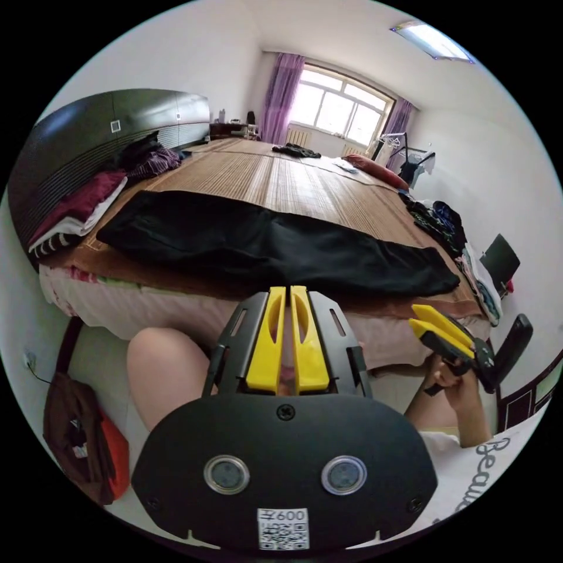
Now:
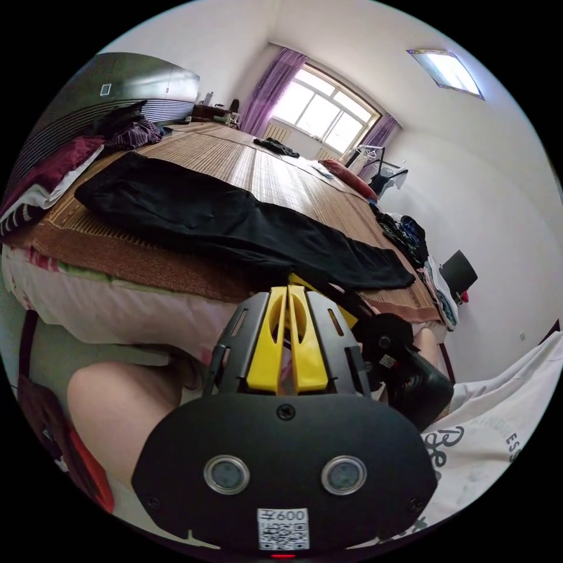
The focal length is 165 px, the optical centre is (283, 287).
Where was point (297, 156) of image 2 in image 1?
[318, 156]
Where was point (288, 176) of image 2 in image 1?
[307, 179]
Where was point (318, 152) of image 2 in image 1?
[342, 149]
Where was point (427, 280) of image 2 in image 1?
[466, 269]
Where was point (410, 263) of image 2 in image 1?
[449, 255]
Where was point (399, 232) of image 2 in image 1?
[433, 220]
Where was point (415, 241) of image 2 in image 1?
[451, 228]
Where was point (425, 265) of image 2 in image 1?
[463, 254]
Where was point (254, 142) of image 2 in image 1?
[273, 150]
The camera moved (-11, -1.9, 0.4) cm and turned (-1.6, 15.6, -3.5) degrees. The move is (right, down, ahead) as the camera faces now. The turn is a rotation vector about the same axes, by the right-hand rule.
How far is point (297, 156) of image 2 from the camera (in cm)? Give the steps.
In image 1: (318, 156)
Lens distortion: too large to triangulate
Depth ≈ 213.4 cm
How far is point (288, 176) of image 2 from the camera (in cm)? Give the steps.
In image 1: (307, 179)
Lens distortion: too large to triangulate
Depth ≈ 114.5 cm
